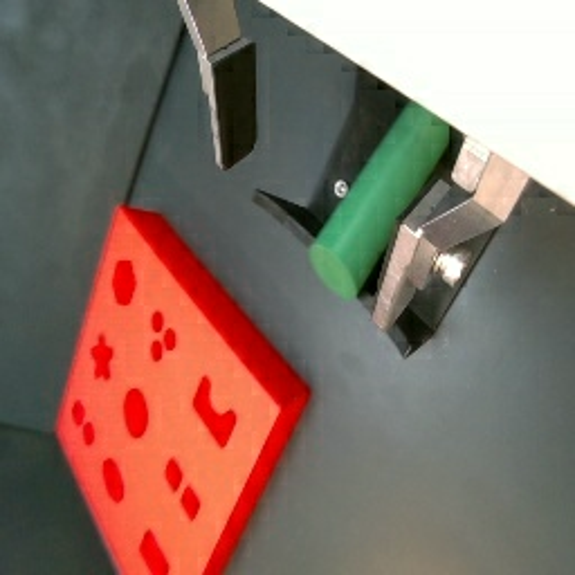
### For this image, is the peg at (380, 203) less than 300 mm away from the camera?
Yes

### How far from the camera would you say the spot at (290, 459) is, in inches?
Approximately 11.9 in

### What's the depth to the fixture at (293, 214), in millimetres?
Approximately 236 mm

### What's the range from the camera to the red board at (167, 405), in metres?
Approximately 0.311 m

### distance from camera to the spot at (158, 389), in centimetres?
Approximately 31.7 cm

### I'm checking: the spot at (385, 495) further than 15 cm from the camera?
Yes

